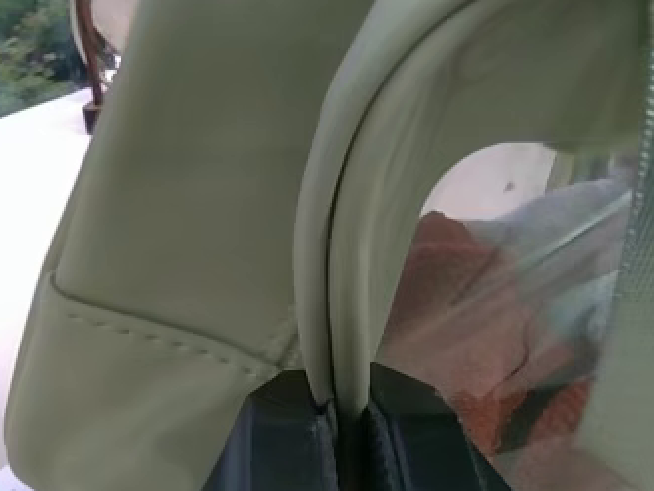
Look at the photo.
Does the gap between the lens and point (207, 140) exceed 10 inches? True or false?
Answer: False.
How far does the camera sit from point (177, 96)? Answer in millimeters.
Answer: Approximately 109 millimeters.
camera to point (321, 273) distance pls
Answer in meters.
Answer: Looks like 0.085 meters.
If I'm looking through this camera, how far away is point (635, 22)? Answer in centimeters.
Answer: The depth is 8.1 centimeters.
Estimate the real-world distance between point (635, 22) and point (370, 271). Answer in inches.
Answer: It comes to 1.4 inches.
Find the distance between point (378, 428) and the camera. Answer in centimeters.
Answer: Point (378, 428) sits about 7.6 centimeters away.
